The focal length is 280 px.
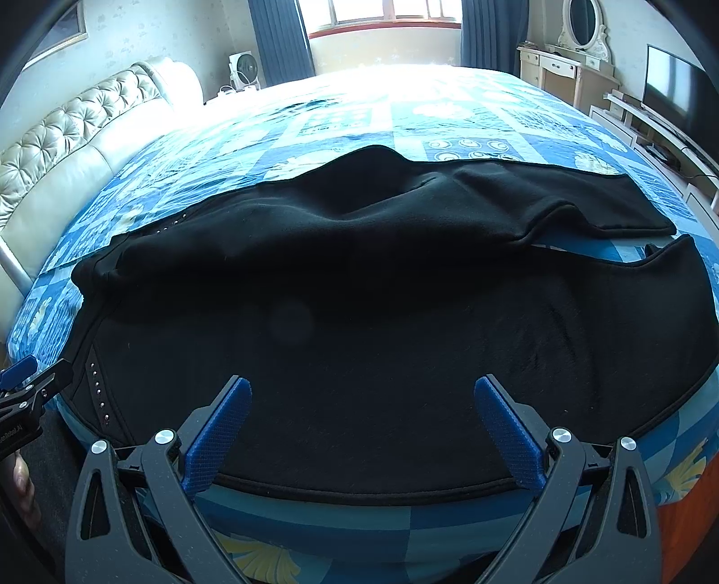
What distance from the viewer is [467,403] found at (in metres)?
0.134

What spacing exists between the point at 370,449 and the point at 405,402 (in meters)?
0.032

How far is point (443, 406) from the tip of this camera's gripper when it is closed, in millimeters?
47

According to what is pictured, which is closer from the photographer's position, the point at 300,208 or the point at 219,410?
the point at 219,410

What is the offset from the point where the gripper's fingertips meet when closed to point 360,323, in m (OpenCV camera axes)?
(-0.003, -0.023, 0.044)

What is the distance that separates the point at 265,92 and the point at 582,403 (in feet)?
5.108

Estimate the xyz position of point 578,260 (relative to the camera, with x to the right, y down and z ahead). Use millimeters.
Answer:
(180, -35, 177)

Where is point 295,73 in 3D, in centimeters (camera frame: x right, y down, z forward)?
(-69.0, -231.5, 201.1)

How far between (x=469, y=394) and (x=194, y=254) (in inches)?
9.34

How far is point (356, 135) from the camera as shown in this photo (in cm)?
39.2

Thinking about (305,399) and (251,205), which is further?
(251,205)

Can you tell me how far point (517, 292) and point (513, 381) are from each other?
6.6cm

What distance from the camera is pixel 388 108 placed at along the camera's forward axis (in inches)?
18.99

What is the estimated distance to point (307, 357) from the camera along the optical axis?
16.3 cm

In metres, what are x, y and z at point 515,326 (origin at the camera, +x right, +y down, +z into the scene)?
(0.097, 0.016, 0.156)

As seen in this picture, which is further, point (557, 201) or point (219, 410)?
point (557, 201)

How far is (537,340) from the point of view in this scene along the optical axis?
0.148 meters

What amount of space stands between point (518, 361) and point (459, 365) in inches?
1.47

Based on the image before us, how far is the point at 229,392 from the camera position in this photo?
9.6cm

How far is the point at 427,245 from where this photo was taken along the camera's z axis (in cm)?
18.8

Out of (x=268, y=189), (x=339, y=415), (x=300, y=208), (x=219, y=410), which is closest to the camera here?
(x=219, y=410)

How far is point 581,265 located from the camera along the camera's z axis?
174 mm

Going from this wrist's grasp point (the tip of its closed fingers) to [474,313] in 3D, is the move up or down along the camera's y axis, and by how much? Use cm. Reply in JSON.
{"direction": "up", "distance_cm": 2.9}

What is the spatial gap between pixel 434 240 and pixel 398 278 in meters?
0.038

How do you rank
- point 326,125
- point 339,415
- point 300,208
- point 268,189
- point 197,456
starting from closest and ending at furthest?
point 197,456
point 339,415
point 300,208
point 268,189
point 326,125

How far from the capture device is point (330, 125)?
448mm

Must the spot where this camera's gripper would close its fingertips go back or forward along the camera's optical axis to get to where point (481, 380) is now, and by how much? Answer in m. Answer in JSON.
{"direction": "back", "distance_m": 0.025}
